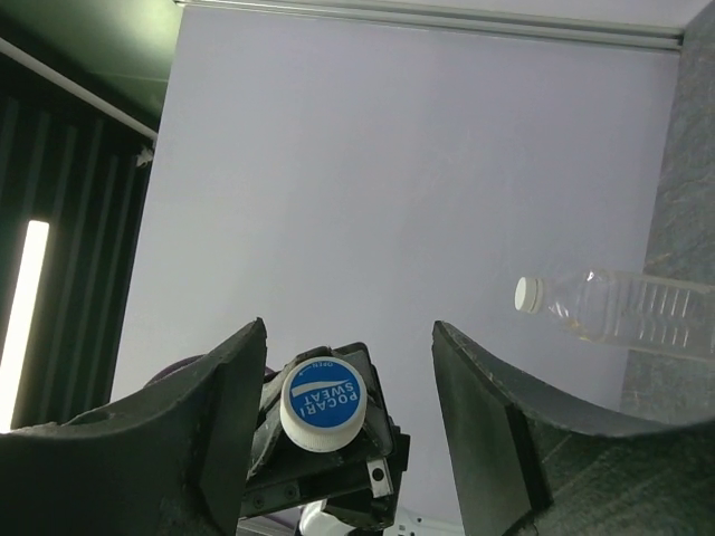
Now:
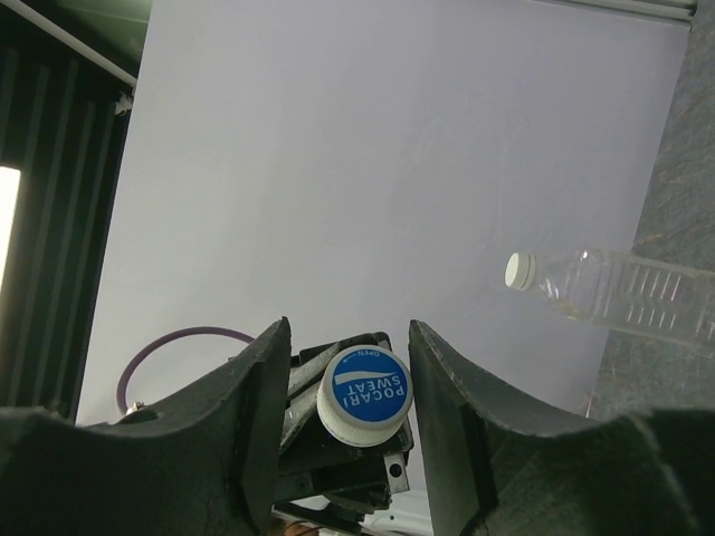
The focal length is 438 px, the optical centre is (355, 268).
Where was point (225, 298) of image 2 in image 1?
hidden
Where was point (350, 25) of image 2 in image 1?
[354, 72]
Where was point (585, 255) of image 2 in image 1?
[592, 275]
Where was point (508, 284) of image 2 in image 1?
[518, 307]
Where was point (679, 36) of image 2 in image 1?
[670, 64]
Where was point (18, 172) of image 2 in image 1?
[47, 225]
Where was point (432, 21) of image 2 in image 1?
[432, 64]
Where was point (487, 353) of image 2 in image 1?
hidden
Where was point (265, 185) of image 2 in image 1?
[279, 225]
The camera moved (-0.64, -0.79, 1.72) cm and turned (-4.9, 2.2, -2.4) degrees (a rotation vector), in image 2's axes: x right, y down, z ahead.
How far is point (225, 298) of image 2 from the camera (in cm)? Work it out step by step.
In image 1: hidden, so can't triangulate
Depth: about 84.3 cm
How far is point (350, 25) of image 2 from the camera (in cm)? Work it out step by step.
In image 1: (354, 72)
Lens distortion: small
Without the rotation = (354, 72) rotated by (4.9, -2.2, 2.4) degrees = (346, 25)
Shift in x = 346 - 350 = -4 px, too small to triangulate
Depth: about 79.2 cm
